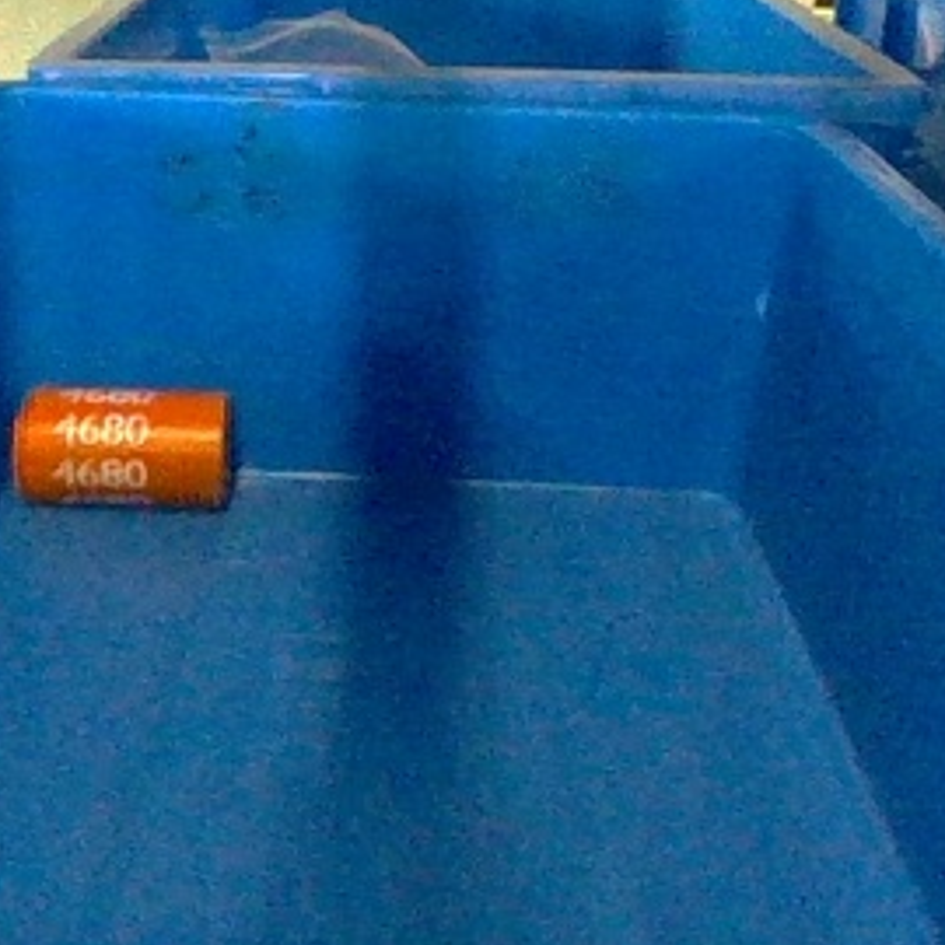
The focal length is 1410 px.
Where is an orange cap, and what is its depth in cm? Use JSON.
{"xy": [124, 449], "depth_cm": 52.0}
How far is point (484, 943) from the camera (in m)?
0.354
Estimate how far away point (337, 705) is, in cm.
43.7
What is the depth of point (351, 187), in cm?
52.3
